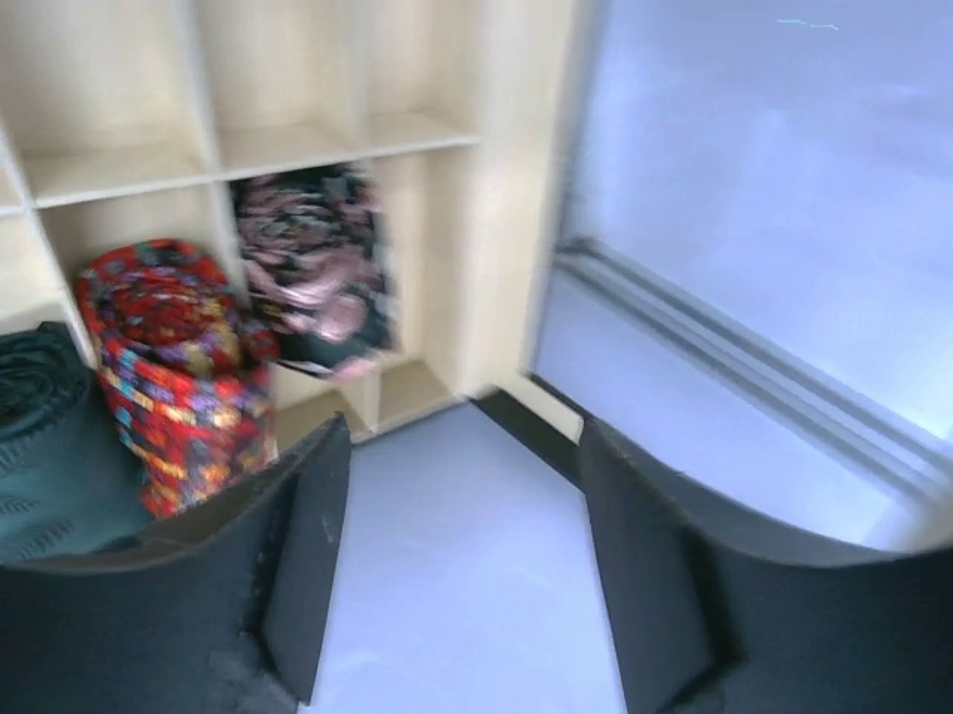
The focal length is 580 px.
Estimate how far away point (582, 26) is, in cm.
26.0
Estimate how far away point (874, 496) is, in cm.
32.4
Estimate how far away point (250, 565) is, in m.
0.093
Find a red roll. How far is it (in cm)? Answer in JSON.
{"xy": [180, 374], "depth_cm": 20.2}
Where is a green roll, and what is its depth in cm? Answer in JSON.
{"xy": [37, 448], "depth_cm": 19.5}
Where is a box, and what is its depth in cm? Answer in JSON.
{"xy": [507, 195], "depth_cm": 29.5}
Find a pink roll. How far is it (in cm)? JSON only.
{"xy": [316, 267], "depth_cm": 23.8}
